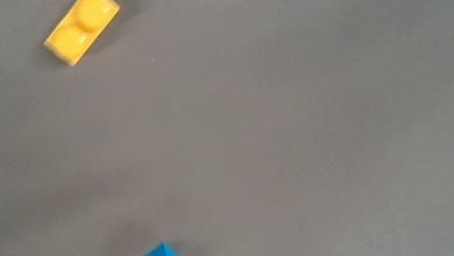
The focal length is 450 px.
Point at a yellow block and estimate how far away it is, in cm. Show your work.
Position in the image: (90, 14)
Opposite edges: (68, 14), (96, 37)
Size in pixels = √((96 − 68)² + (37 − 14)²) = 36 px
Real size ≈ 2.9 cm
Distance = focal length × real size ÷ size in pixels = 450 × 2.9 ÷ 36 = 36.2 cm
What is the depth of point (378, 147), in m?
0.524
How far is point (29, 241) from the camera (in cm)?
47.9
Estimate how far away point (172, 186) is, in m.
0.490
